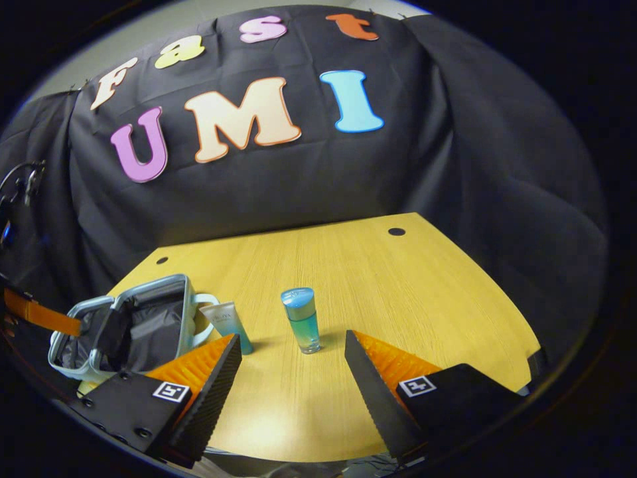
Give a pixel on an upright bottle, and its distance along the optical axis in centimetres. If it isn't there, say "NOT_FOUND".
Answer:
(302, 320), 25.5 cm
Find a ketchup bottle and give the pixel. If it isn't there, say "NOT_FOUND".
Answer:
NOT_FOUND
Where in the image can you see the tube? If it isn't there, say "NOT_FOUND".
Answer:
(227, 322)
